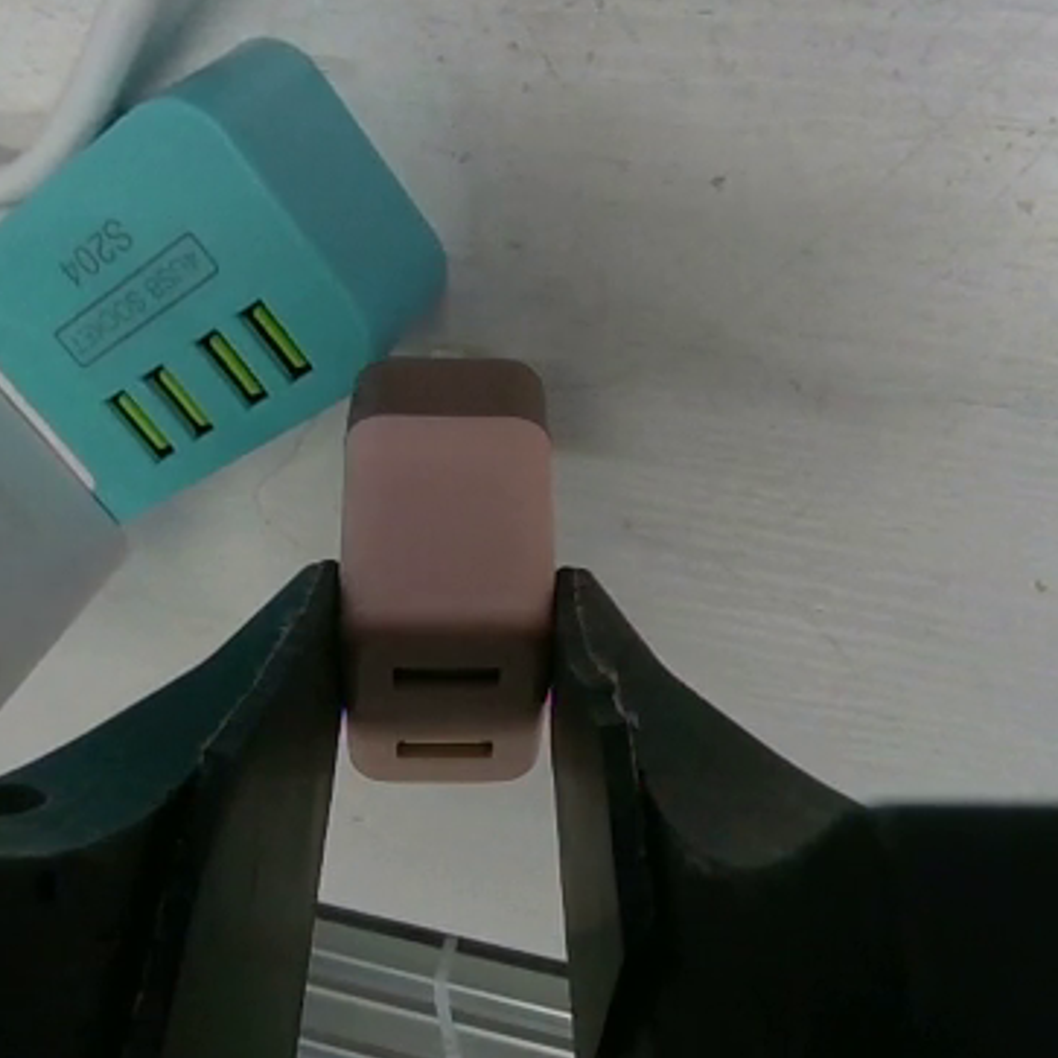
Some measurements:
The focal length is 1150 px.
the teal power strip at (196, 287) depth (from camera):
16.3 cm
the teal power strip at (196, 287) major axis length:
7.0 cm
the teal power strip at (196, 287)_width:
4.8 cm
